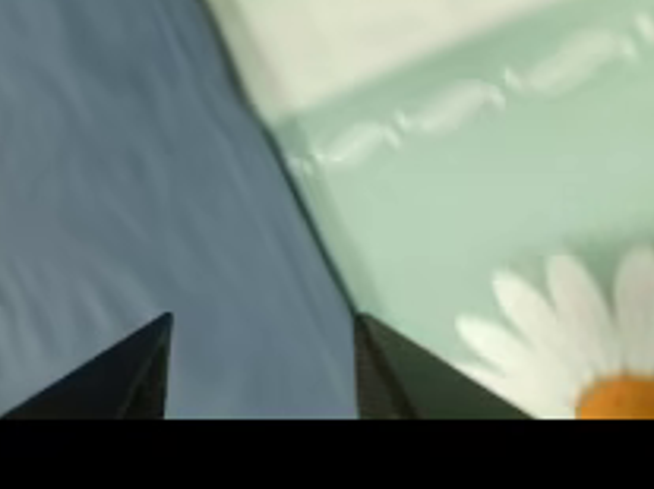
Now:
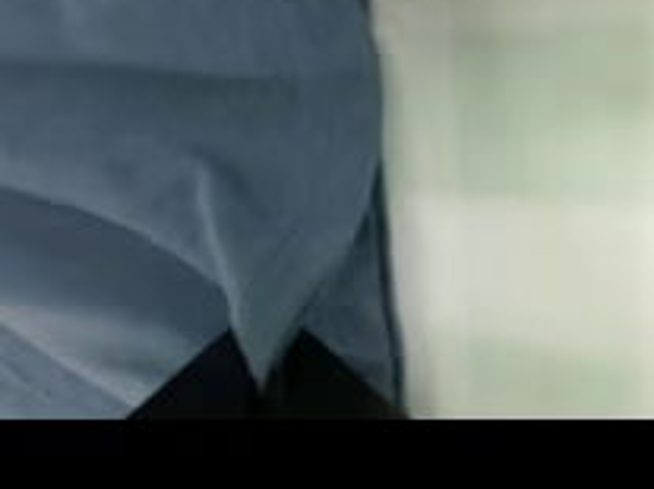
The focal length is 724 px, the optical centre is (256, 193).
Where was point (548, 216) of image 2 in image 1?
out of view
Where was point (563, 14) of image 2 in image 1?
out of view
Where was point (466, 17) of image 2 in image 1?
out of view
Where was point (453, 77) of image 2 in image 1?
out of view
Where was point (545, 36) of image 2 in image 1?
out of view
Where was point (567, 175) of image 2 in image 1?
out of view
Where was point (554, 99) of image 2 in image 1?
out of view
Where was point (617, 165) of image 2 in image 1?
out of view
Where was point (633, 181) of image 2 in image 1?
out of view
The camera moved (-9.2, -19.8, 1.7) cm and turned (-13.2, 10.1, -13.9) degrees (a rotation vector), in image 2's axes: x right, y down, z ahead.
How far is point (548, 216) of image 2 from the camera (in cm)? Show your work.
Same point in image 1: out of view, so can't triangulate
Estimated depth ≈ 18.2 cm
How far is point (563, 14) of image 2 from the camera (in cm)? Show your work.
Same point in image 1: out of view, so can't triangulate
Estimated depth ≈ 16.1 cm
